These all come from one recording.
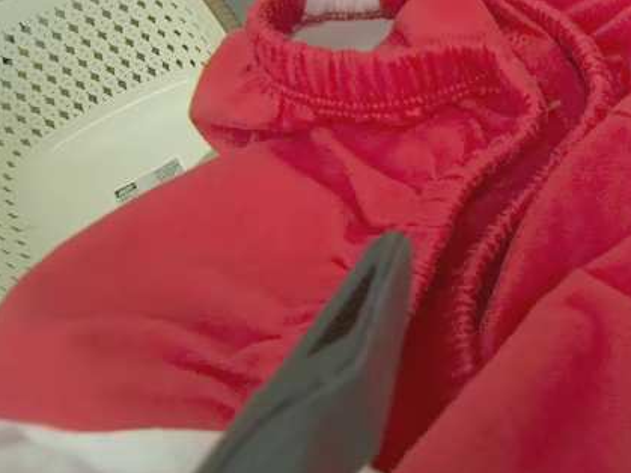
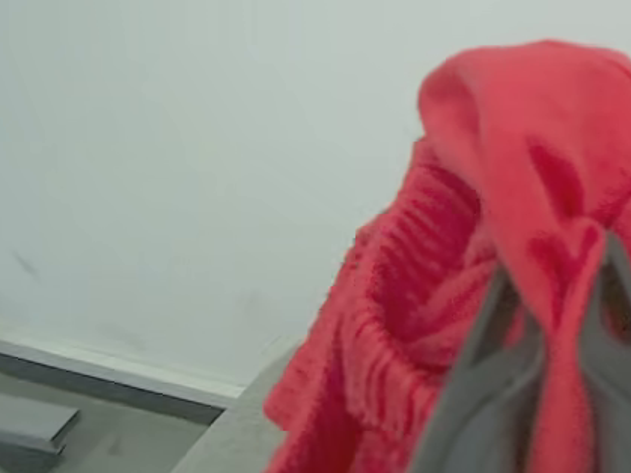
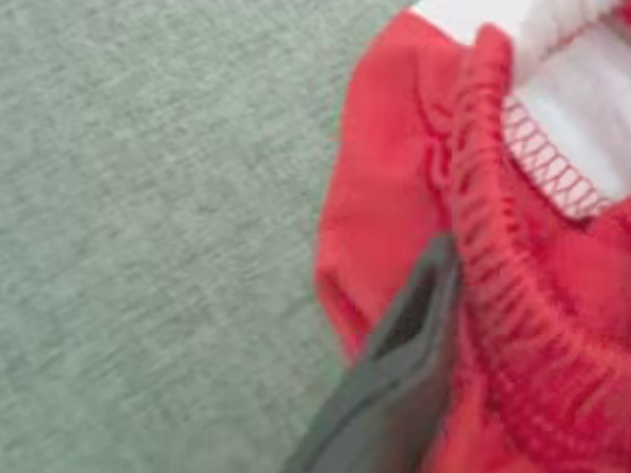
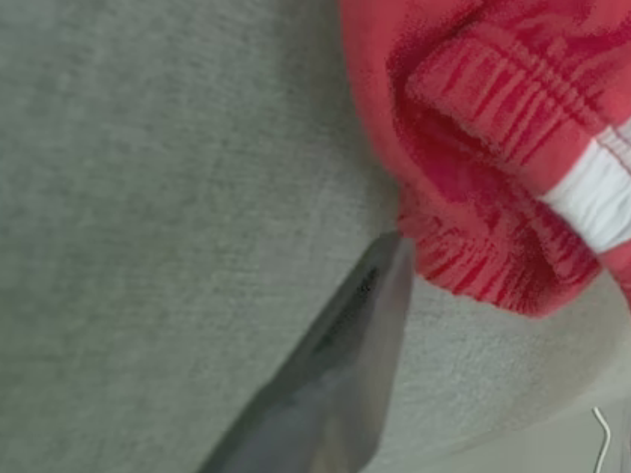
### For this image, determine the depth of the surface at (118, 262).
12.3 centimetres

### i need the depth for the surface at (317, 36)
14.2 centimetres

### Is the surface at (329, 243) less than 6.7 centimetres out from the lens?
No

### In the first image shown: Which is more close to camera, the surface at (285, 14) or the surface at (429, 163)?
The surface at (429, 163)

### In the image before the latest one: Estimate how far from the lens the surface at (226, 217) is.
10.8 centimetres

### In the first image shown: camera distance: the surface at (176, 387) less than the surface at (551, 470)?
No

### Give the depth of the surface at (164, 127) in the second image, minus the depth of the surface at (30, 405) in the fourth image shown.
52.2 centimetres

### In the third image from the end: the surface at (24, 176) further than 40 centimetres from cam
Yes

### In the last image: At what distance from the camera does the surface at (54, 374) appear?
12.2 centimetres

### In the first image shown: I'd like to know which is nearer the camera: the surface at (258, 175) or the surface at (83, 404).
The surface at (83, 404)

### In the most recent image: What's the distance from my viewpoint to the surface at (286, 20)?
13.6 centimetres

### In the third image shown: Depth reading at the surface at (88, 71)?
12.2 centimetres

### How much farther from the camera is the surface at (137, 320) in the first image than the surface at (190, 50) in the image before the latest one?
2.1 centimetres

